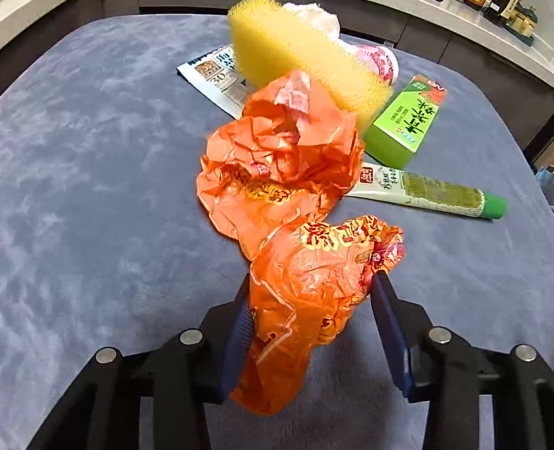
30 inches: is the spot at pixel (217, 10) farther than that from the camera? no
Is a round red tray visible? no
